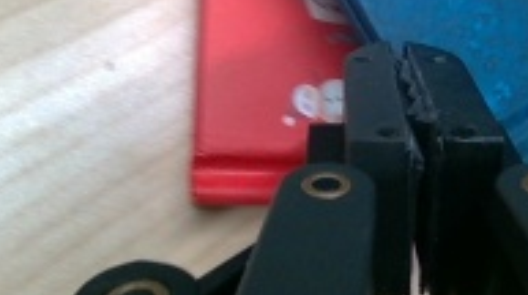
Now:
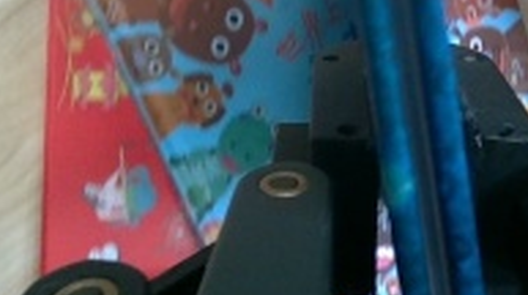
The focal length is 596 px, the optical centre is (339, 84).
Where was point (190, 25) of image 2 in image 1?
out of view
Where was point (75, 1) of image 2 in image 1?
out of view
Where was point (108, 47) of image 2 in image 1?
out of view
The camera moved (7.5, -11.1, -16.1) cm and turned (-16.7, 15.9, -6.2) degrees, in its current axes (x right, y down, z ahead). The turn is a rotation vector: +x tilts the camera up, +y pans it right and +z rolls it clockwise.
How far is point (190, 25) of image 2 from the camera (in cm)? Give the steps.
Match in image 1: out of view, so can't triangulate
Estimated depth ~ 28.3 cm
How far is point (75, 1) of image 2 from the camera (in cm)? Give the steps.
Match in image 1: out of view, so can't triangulate
Estimated depth ~ 26.4 cm
